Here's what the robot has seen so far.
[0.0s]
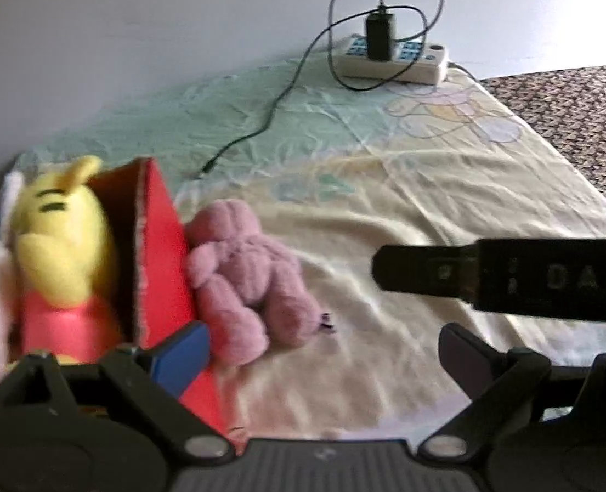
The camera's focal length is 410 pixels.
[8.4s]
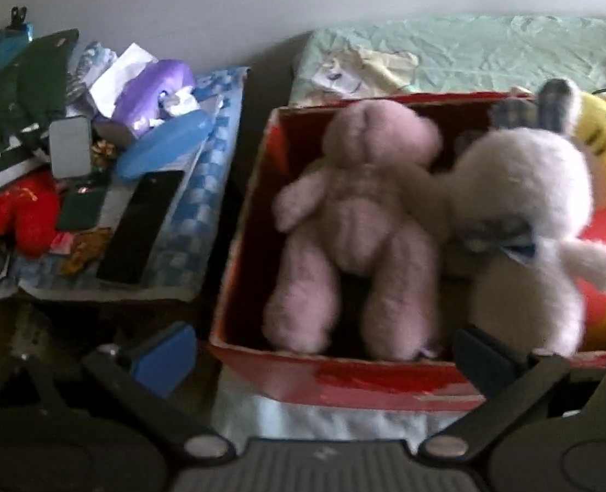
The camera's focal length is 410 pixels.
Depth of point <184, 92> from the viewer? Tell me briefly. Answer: About 573 mm from the camera.
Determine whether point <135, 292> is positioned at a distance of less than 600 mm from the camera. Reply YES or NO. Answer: YES
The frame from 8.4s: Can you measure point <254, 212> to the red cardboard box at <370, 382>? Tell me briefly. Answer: About 127 mm.
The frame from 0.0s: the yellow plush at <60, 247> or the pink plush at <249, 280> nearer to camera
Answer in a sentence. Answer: The yellow plush is closer.
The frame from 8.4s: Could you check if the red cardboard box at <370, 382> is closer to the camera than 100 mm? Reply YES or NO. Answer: NO
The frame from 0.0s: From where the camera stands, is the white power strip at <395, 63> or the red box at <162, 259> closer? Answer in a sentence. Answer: Pretty sure it's the red box.
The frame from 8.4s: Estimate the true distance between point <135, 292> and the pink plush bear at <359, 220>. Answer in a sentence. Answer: They're about 311 mm apart.
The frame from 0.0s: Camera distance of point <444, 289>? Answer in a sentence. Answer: Point <444, 289> sits about 137 mm away.
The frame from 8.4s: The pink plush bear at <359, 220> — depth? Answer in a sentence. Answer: I'd say 203 mm.
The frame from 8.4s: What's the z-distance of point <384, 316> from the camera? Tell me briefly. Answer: Maybe 187 mm.
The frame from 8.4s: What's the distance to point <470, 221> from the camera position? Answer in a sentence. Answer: Its depth is about 188 mm.
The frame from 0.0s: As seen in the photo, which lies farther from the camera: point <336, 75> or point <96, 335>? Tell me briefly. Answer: point <336, 75>
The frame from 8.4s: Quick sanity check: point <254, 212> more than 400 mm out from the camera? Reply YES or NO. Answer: NO
